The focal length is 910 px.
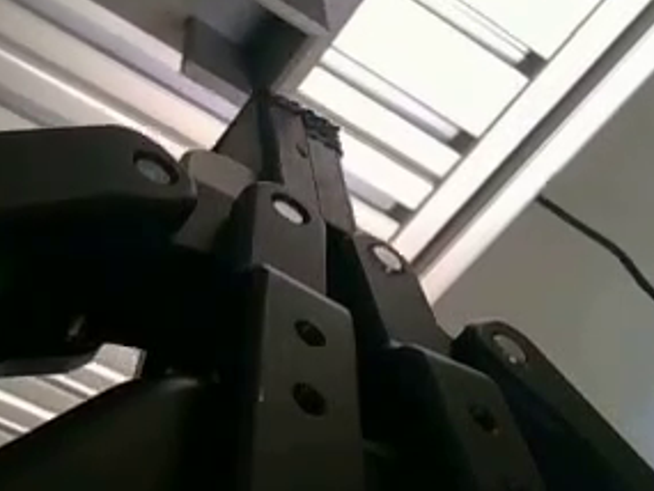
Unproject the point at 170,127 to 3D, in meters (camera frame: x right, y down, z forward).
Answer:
(-0.060, -0.046, 0.344)

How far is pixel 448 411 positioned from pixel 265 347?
20 mm

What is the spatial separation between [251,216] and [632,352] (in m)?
1.557

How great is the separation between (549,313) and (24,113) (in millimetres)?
1280

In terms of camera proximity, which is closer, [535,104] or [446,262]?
[535,104]

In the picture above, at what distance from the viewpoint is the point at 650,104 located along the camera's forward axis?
1.301m

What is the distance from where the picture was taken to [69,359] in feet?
0.337

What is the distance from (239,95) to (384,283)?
0.608ft

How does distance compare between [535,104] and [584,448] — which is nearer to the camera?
[584,448]

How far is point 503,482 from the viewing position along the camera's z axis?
87 millimetres

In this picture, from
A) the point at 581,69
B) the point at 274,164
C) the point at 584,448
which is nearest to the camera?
the point at 584,448

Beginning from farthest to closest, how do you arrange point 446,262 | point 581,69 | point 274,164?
1. point 446,262
2. point 581,69
3. point 274,164

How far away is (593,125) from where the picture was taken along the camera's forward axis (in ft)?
1.171

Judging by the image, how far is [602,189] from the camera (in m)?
1.380

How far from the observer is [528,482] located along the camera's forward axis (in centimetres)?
8.9

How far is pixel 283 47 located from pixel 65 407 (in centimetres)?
22.0

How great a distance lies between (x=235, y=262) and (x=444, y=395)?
0.027 meters

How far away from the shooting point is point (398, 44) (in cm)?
33.2

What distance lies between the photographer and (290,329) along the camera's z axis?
0.091 m

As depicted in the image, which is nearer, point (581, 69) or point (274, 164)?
point (274, 164)

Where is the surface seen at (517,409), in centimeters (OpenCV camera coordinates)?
(2.2, 1.9, 11.2)

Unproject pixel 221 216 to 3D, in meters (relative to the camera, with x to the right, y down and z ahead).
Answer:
(-0.014, -0.004, 0.116)

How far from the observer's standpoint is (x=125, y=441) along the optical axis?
79 millimetres
